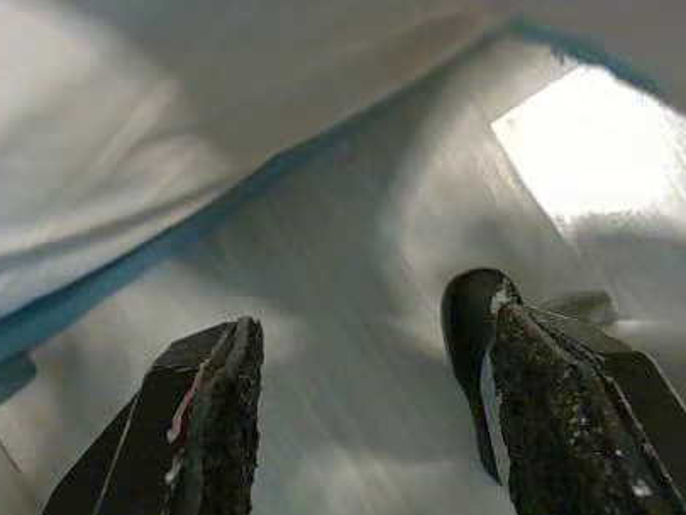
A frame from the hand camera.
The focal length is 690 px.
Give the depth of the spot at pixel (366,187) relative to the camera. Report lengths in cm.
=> around 60.2cm
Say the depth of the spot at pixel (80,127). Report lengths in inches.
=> around 7.2in
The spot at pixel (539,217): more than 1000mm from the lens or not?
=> nope
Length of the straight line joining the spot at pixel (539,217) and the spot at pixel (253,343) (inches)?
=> around 20.8in
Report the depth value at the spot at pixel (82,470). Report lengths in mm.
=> around 70mm
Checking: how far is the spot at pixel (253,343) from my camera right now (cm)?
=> around 10.4cm
